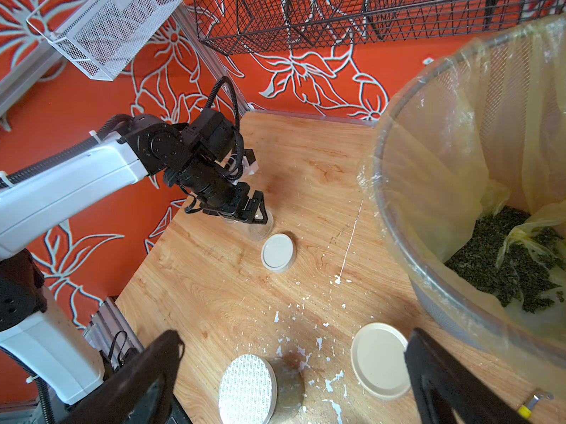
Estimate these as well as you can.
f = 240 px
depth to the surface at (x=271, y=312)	49.1 cm.
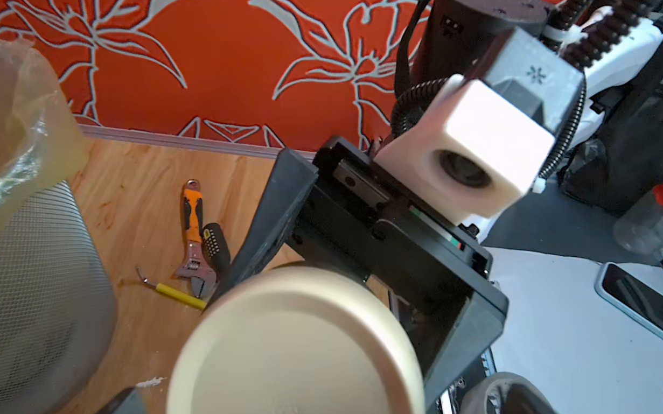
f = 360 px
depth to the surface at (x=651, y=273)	64.1 cm.
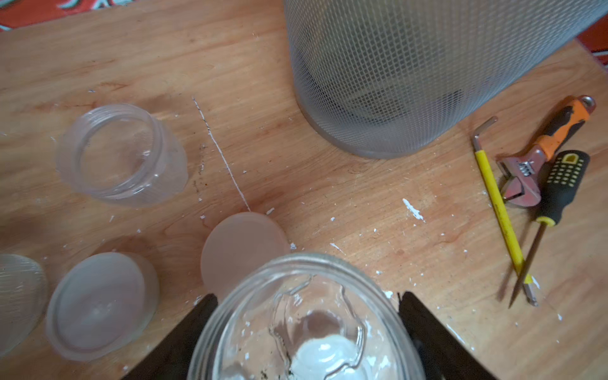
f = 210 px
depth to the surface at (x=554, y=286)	22.4 cm.
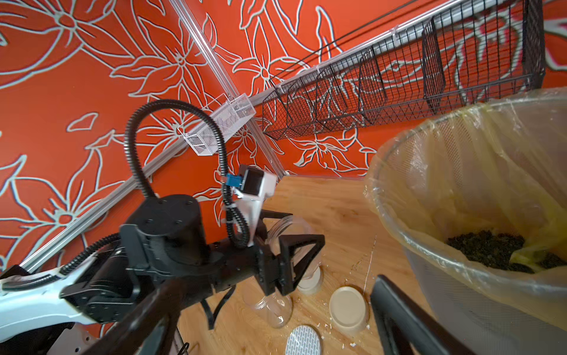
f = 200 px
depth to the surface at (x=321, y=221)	68.8 cm.
